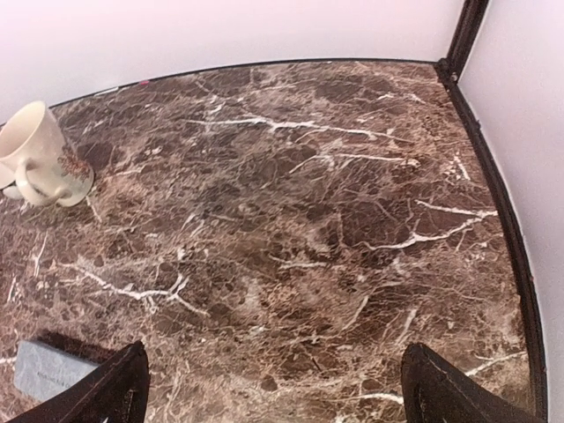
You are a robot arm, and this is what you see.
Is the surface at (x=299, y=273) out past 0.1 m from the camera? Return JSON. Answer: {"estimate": true}
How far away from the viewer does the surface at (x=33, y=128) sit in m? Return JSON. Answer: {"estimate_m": 0.301}
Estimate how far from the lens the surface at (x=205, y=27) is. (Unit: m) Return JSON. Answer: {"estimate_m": 0.420}
